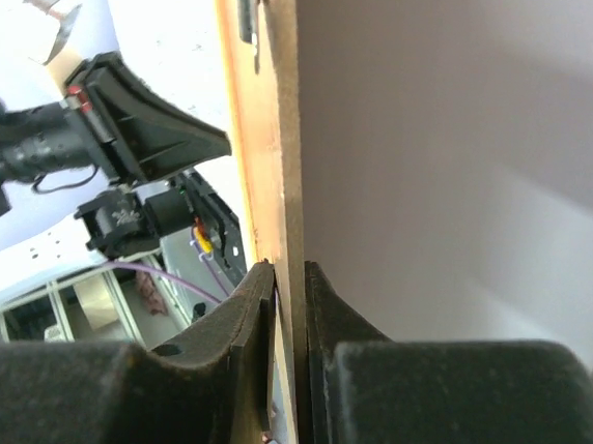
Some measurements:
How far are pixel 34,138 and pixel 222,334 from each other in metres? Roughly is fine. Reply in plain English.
Straight-line distance, pixel 34,138 to pixel 222,334: 0.34 m.
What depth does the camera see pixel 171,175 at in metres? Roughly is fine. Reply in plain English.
Relative to the camera, pixel 171,175 sits at a depth of 0.37 m.
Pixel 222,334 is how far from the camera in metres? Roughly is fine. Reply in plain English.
From the lens, pixel 222,334 is about 0.08 m away.
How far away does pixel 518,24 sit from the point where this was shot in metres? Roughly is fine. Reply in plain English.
Relative to the camera, pixel 518,24 sits at a depth of 0.15 m.
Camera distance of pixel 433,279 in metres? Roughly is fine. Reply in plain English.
In this image, the depth of pixel 433,279 is roughly 0.24 m.
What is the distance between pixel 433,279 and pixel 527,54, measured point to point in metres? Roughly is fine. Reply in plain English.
The distance of pixel 433,279 from pixel 527,54 is about 0.13 m.
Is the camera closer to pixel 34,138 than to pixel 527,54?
No.
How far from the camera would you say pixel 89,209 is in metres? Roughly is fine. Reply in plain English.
In this image, the depth of pixel 89,209 is roughly 0.54 m.
